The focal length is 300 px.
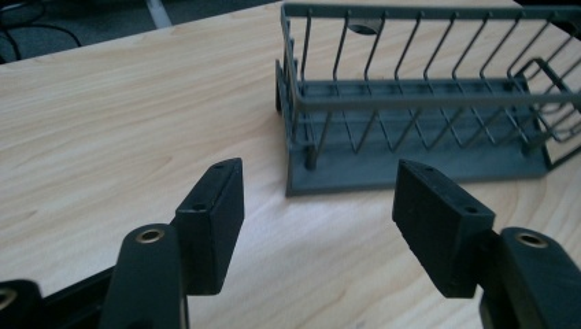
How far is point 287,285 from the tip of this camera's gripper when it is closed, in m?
0.115

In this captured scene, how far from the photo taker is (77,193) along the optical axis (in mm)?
221

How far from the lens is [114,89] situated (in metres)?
0.280

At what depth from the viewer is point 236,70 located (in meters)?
0.307

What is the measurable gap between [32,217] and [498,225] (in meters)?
0.350

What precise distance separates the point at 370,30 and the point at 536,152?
23.1 cm

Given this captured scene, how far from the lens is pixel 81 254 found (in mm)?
198

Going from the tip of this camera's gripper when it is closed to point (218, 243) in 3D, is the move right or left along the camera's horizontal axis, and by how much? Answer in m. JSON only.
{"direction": "left", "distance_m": 0.028}

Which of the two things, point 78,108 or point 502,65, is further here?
point 502,65

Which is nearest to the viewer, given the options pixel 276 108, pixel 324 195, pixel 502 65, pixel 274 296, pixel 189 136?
pixel 274 296

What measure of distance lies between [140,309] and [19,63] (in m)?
0.361

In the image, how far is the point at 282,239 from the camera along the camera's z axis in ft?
0.706

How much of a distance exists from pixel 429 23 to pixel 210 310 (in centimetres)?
41.0

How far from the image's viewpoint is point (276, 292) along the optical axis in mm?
196

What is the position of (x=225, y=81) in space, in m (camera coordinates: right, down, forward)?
(-0.064, -0.082, 0.297)

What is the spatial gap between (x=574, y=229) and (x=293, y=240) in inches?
8.92

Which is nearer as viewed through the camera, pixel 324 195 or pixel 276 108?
pixel 324 195

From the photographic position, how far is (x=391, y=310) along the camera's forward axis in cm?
19.5

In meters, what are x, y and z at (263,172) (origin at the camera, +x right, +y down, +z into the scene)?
(-0.021, 0.007, 0.244)

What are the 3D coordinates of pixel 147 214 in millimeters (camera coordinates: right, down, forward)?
(-104, 37, 217)

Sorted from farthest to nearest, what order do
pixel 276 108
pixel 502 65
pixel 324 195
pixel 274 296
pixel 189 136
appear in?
pixel 502 65, pixel 276 108, pixel 189 136, pixel 324 195, pixel 274 296

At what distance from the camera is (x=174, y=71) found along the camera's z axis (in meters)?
0.299

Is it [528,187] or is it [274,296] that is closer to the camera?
[274,296]

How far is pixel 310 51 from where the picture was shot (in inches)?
13.09

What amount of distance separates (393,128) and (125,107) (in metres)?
0.237

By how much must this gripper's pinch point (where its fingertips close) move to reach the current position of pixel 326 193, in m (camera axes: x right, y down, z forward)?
(0.019, 0.017, 0.125)

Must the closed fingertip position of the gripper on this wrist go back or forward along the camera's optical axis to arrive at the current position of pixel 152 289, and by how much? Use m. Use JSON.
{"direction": "back", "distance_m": 0.062}
